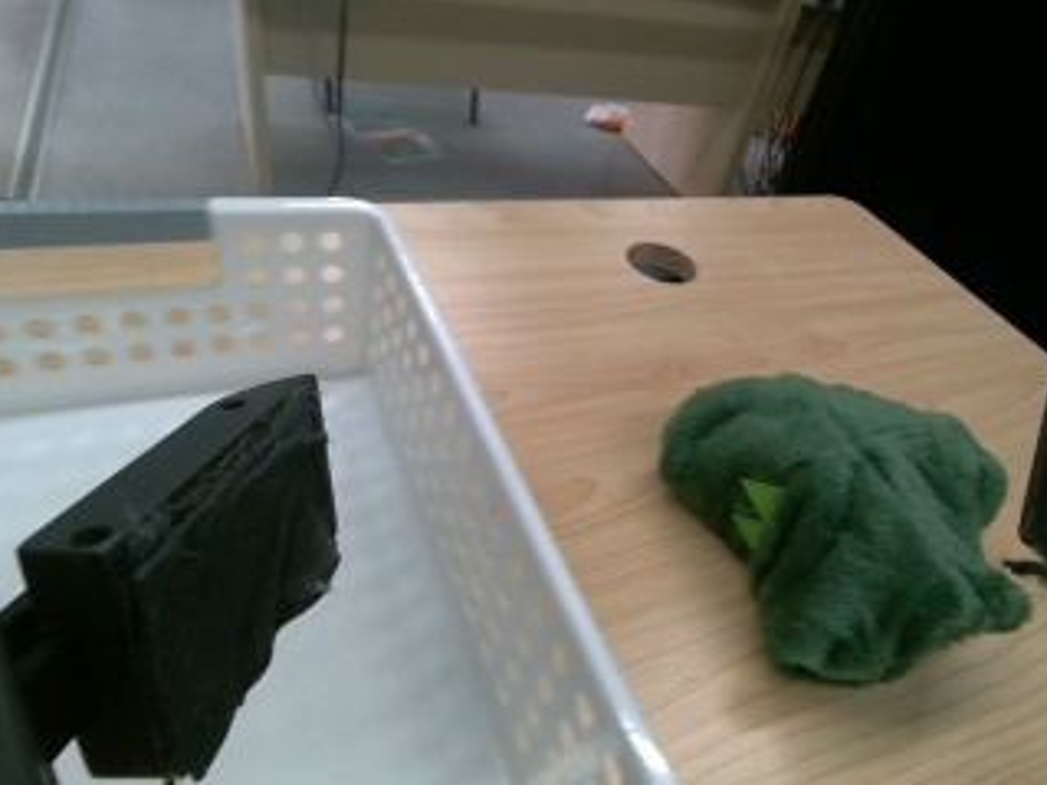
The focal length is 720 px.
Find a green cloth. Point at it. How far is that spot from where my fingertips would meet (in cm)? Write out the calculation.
Where the fingertips would meet: at (667, 403), depth ≈ 11.2 cm
Green cloth: at (841, 481), depth ≈ 26.4 cm
Ahead = object depth − fingertip depth = 26.4 − 11.2 = 15.2 cm
Right of the fingertips ≈ 7.8 cm
Down from the fingertips ≈ 3.1 cm
Total distance = √(ahead² + right² + down²) = √(15.2² + 7.8² + 3.1²) = 17.4 cm
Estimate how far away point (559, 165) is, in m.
2.181
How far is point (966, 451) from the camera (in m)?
0.285
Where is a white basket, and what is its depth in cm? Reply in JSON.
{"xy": [441, 678], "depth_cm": 23.7}
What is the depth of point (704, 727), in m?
0.247
